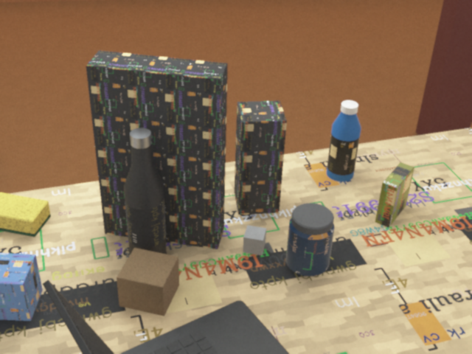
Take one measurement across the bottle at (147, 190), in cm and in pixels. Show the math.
Actual size ~ 5.8 cm
Edge pixels: (124, 192), (163, 190)
Apparent size = sqrt((163 - 124)**2 + (192 - 190)**2) = 39 px
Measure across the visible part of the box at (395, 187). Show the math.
Actual size ~ 11.5 cm
Edge pixels: (387, 226), (401, 162)
Apparent size = sqrt((401 - 387)**2 + (226 - 162)**2) = 66 px
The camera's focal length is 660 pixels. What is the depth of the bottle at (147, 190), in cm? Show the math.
Distance = focal length * actual size / apparent size = 660 * 5.8 / 39 = 98.2 cm
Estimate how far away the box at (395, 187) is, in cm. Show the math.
Distance = focal length * actual size / apparent size = 660 * 11.5 / 66 = 115.0 cm
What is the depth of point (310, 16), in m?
4.168
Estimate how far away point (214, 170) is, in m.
1.004
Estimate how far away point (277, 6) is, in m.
4.301
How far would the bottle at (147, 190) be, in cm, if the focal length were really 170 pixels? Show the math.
Distance = focal length * actual size / apparent size = 170 * 5.8 / 39 = 25.3 cm
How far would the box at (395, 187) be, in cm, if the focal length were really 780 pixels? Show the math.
Distance = focal length * actual size / apparent size = 780 * 11.5 / 66 = 135.9 cm
